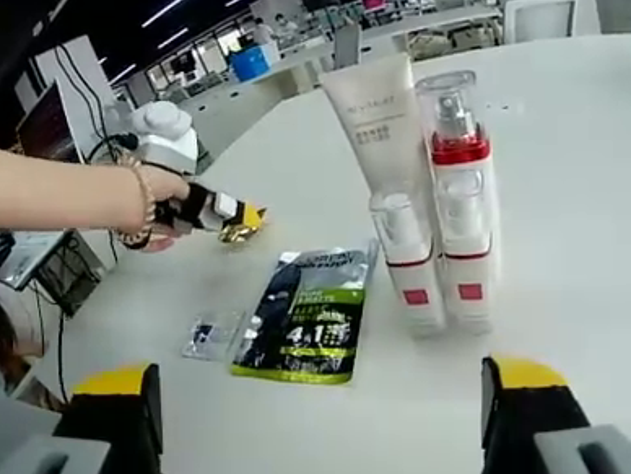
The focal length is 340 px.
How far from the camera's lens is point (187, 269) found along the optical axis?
18.35 inches

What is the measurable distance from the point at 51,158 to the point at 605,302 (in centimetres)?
90.4

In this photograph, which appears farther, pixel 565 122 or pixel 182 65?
pixel 182 65

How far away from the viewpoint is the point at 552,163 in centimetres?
33.0

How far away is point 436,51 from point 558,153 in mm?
4191

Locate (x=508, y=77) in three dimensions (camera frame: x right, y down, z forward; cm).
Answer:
(42.3, -34.3, 60.2)

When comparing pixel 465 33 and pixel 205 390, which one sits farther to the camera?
pixel 465 33

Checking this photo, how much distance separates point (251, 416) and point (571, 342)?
243 millimetres

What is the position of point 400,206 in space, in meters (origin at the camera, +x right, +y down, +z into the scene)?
(0.046, -0.016, 0.179)

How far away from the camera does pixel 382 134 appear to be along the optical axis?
20.9 centimetres

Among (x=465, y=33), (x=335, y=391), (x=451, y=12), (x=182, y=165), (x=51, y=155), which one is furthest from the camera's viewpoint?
(x=465, y=33)

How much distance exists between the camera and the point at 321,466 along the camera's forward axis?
0.189 meters

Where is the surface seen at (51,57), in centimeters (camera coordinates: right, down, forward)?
(-346.5, -224.5, 298.2)

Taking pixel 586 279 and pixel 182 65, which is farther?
pixel 182 65

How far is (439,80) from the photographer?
18.6cm

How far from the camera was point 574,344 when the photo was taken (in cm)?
17.6

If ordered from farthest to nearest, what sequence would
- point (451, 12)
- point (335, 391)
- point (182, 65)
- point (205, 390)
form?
point (182, 65) > point (451, 12) > point (205, 390) > point (335, 391)

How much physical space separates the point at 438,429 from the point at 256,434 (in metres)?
0.132

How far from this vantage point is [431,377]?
0.701 ft

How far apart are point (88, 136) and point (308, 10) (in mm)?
3850

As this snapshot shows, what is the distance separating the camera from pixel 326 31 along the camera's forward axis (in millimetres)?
4785

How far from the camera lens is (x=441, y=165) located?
0.194 m

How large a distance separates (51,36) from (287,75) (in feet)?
11.461
